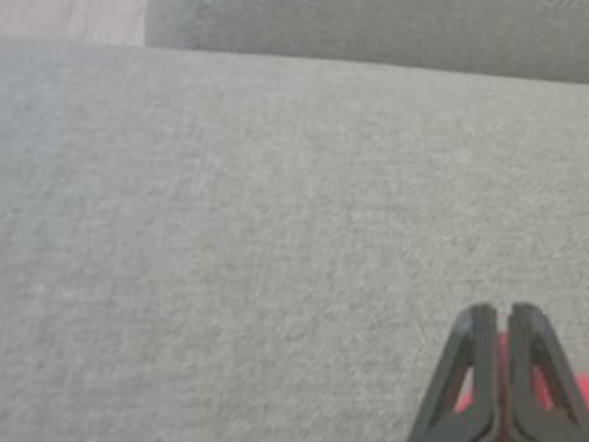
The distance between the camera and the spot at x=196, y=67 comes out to 25.5 centimeters.
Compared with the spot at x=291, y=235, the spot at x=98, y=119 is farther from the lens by 4.2 centimeters.
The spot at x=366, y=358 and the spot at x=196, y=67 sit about 13.9 centimeters from each other.
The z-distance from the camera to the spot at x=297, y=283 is 17.5 centimeters.
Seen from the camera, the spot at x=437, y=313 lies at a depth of 16.6 centimeters.
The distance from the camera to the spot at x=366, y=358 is 15.7 centimeters.
